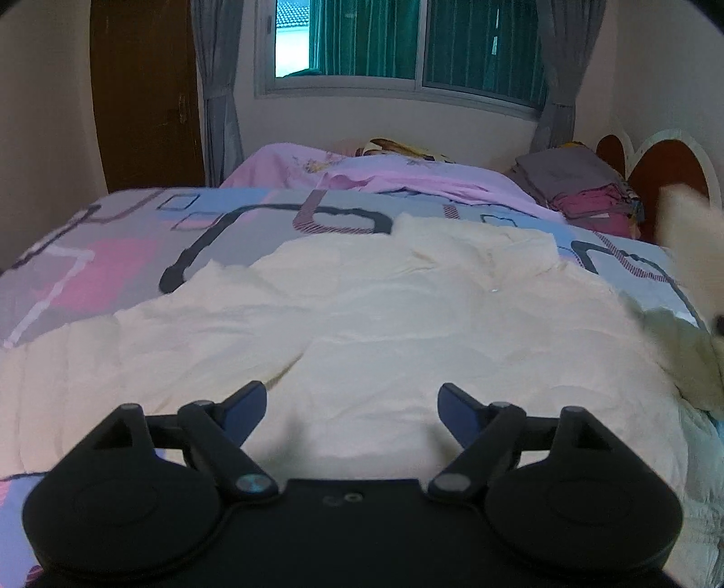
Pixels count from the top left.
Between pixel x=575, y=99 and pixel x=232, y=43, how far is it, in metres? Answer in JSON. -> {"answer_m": 1.807}
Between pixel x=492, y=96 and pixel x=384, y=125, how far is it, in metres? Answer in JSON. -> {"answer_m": 0.626}
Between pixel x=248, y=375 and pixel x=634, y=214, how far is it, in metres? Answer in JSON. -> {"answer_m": 1.581}
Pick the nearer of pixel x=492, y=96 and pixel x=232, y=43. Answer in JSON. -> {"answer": "pixel x=232, y=43"}
